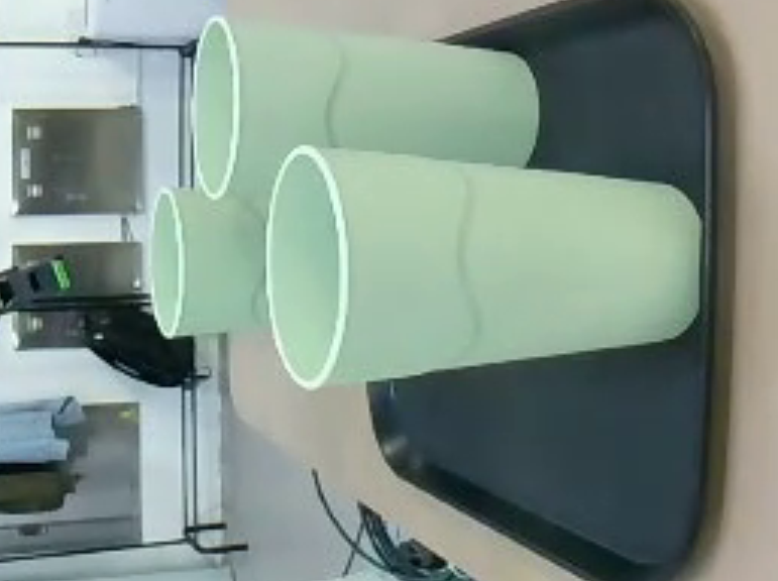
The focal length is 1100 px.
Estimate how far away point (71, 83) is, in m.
4.068
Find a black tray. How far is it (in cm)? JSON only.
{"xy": [576, 452], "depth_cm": 51.5}
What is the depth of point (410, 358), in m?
0.381
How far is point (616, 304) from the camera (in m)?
0.404
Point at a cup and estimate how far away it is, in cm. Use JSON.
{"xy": [407, 264], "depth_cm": 36.0}
